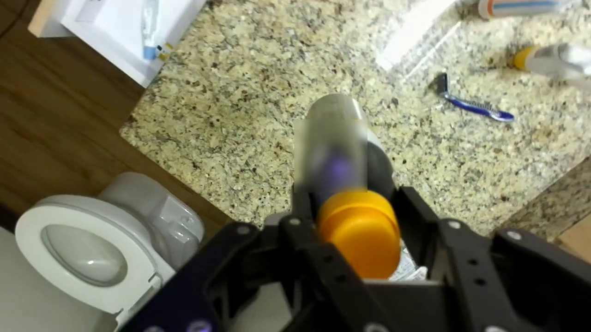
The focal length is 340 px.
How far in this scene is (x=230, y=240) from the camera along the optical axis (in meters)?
0.11

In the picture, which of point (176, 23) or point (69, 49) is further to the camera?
point (69, 49)

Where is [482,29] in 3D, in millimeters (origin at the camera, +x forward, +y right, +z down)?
(443, 245, -181)

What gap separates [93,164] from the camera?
1.45 meters

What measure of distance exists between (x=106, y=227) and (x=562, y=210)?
1153mm

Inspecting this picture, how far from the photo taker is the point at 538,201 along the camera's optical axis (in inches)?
20.55

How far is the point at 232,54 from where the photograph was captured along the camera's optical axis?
1.509 feet

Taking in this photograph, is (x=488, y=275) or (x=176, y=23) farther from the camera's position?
(x=176, y=23)

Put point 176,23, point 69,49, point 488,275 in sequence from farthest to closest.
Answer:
point 69,49 > point 176,23 > point 488,275

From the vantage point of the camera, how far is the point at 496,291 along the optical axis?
84 mm

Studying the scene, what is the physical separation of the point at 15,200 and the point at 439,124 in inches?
71.71

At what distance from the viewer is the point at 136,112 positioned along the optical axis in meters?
0.49

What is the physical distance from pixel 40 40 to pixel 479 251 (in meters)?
1.61

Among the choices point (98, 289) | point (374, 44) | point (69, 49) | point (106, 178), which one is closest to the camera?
point (374, 44)

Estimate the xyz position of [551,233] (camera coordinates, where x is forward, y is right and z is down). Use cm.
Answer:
(47.3, 35.9, 9.1)

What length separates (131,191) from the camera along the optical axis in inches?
52.55

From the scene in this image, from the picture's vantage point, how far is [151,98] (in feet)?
1.59

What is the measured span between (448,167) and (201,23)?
408mm

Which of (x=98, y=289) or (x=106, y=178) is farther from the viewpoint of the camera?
(x=106, y=178)

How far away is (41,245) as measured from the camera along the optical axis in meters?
1.13

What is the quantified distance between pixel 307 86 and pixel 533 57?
0.917ft

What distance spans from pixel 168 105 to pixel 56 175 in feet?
4.33

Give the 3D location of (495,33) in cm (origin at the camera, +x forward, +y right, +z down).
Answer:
(44.4, 26.2, -17.7)
